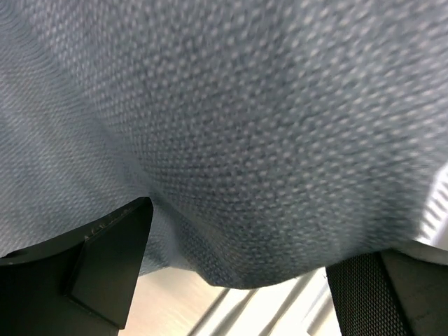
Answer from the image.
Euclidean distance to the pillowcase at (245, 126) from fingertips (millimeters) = 78
